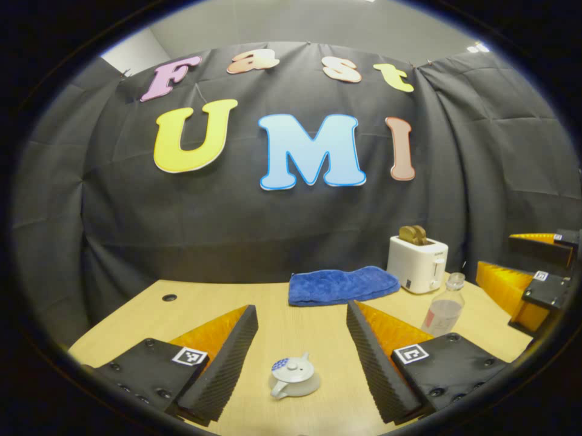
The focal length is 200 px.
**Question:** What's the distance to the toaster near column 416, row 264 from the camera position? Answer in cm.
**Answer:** 46.4

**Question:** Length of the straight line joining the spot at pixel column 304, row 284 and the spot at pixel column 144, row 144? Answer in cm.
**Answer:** 86.0

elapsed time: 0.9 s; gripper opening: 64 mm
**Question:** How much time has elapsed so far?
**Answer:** 0.9 s

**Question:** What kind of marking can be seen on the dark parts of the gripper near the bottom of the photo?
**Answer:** There are small black-and-white square tags on them.

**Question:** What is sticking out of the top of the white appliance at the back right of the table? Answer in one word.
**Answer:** Bread

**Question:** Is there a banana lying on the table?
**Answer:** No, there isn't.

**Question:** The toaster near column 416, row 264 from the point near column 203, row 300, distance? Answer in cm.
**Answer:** 68.2

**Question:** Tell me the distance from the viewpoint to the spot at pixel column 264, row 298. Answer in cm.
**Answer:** 56.5

